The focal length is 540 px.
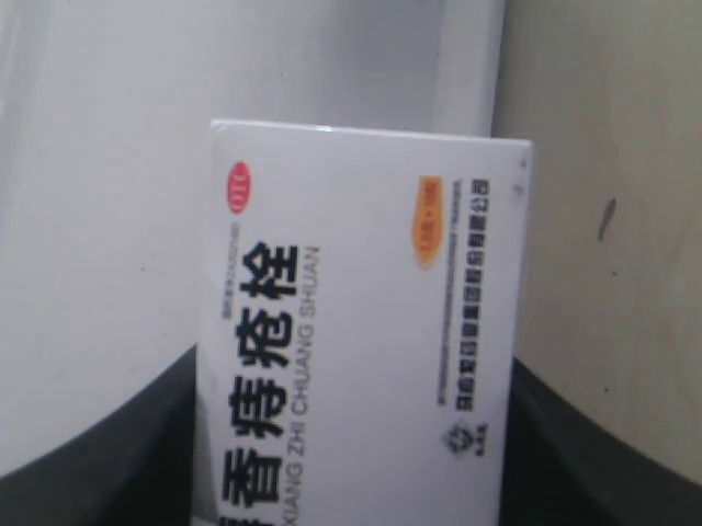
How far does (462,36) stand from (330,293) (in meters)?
0.14

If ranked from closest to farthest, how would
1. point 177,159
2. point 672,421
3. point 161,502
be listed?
point 161,502
point 672,421
point 177,159

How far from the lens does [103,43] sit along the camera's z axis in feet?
0.72

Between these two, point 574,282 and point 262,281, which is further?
point 574,282

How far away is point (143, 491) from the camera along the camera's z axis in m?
0.07

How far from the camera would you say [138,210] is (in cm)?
20.7

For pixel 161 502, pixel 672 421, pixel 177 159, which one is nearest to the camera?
pixel 161 502

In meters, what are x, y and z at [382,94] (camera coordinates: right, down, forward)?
(0.012, -0.052, 0.194)

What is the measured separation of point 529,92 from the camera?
0.18 metres

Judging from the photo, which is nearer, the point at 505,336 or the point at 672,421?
the point at 505,336

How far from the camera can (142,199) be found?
0.21m

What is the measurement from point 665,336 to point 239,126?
0.14 metres

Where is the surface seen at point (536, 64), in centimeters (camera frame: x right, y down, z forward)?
(6.3, -5.9, 18.3)

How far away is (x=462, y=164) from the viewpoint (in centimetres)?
8.5

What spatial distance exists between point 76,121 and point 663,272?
21.8 cm

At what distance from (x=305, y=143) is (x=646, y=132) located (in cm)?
13.4

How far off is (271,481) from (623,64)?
0.17 metres

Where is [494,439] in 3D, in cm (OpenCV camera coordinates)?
(2.3, 3.2, 8.6)

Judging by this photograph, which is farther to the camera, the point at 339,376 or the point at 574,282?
the point at 574,282

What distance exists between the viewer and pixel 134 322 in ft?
0.66

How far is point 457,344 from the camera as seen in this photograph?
86 mm

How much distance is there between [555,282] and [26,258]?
0.20 metres

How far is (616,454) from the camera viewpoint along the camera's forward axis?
76 mm
